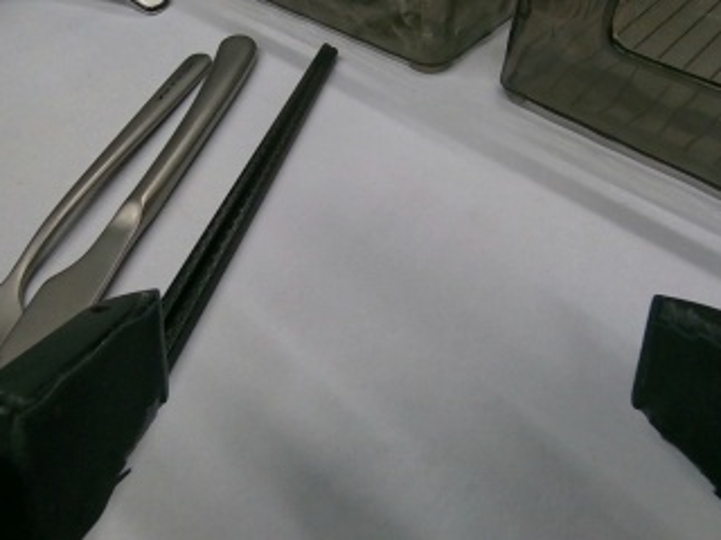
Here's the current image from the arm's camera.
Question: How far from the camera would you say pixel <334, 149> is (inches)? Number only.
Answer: 7.1

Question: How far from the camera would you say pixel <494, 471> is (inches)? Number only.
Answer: 4.4

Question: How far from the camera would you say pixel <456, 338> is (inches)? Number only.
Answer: 5.2

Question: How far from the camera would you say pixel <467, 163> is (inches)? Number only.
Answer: 6.7

